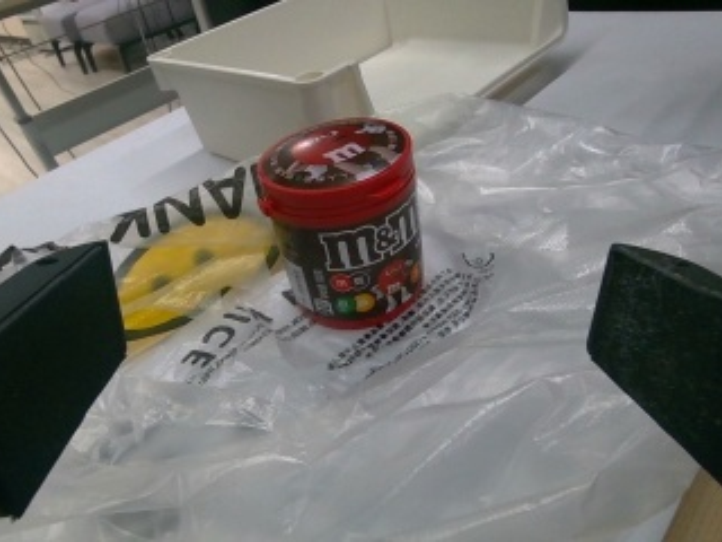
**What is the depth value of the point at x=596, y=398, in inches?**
7.0 in

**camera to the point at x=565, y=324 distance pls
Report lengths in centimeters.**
20.7 cm

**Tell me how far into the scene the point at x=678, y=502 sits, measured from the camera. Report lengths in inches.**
5.9 in

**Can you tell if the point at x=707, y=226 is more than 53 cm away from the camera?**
no

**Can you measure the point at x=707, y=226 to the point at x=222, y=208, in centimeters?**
21.9 cm

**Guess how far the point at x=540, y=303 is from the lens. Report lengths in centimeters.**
21.7 cm

